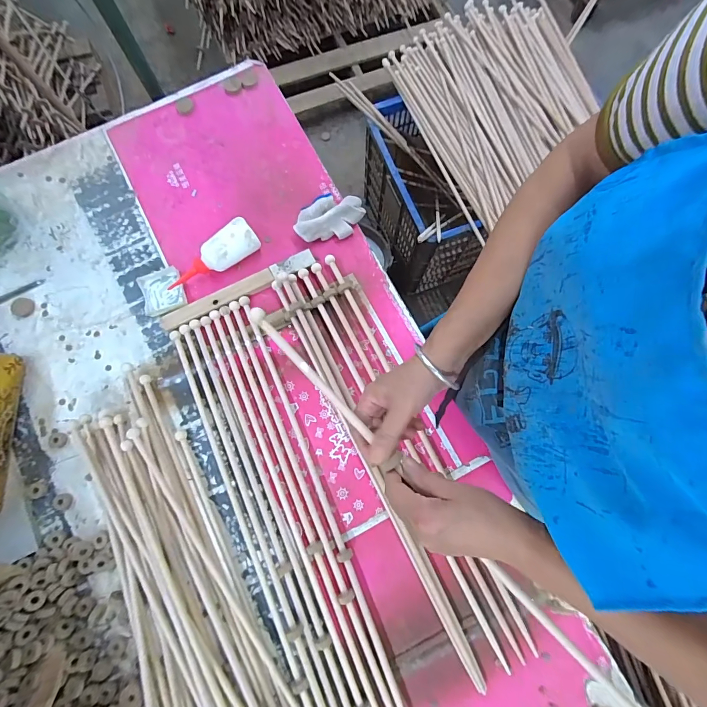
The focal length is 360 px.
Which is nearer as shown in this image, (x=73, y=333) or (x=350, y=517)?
(x=350, y=517)

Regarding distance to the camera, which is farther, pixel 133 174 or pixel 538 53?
pixel 538 53

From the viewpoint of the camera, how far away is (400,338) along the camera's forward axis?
640 mm

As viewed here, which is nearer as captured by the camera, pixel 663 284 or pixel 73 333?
pixel 663 284

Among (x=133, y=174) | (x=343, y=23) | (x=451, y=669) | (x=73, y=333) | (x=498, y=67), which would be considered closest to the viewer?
(x=451, y=669)

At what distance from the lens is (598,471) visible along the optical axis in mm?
232

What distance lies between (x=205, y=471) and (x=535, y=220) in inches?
22.95

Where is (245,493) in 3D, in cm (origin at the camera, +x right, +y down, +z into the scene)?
(-17.7, 22.8, 58.9)

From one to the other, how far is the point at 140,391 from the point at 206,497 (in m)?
0.212

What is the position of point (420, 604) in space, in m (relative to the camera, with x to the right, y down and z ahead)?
(0.102, 0.382, 0.549)

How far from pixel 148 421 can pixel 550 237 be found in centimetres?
60.7

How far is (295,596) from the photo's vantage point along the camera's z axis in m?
0.544

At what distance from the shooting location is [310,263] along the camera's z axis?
658 mm

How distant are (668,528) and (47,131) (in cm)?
154.1

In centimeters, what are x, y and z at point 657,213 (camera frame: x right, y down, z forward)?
(15.3, -7.0, 18.1)

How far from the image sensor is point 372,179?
121.7cm

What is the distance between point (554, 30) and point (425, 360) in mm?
1232

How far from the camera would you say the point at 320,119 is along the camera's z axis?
1.455 meters

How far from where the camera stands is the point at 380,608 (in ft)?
1.798

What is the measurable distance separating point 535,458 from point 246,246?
546mm

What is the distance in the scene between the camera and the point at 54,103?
3.749 feet

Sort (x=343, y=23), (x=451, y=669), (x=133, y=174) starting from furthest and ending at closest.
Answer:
(x=343, y=23)
(x=133, y=174)
(x=451, y=669)

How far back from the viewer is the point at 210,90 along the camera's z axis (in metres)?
0.736
